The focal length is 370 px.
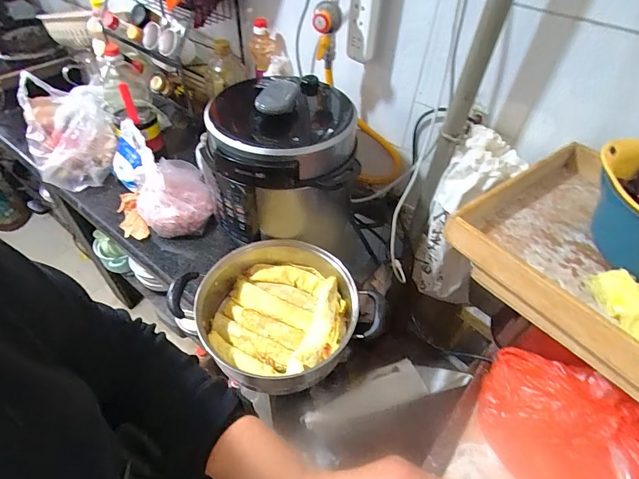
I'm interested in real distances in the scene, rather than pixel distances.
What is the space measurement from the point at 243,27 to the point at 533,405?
908 millimetres

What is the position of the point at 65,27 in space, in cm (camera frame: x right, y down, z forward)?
(-76.4, -63.8, 111.0)

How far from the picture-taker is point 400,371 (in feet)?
2.311

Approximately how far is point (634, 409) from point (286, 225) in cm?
61.5

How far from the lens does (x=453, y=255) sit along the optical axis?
722mm

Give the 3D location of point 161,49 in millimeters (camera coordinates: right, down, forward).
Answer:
(-351, -424, 822)

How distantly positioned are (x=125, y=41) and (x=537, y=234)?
1.009m

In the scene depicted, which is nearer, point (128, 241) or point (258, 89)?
point (258, 89)

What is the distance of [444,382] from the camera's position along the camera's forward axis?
0.692 m

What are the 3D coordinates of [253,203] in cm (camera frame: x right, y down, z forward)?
(-10.6, -5.9, 59.6)

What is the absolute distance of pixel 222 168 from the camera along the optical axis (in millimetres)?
572

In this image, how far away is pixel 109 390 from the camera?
0.282m

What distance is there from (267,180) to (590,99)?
1.623 ft

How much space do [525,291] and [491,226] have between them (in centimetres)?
10.7

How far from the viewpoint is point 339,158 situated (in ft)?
2.044

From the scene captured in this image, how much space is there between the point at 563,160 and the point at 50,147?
1053 millimetres

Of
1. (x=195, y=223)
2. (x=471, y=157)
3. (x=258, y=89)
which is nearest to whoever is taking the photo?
(x=471, y=157)

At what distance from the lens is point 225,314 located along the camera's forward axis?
25.32 inches

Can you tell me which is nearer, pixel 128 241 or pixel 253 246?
pixel 253 246

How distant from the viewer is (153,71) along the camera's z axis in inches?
36.50

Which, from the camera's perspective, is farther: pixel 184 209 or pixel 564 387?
pixel 184 209

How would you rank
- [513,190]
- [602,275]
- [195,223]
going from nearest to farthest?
[602,275]
[513,190]
[195,223]

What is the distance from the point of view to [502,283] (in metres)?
0.445
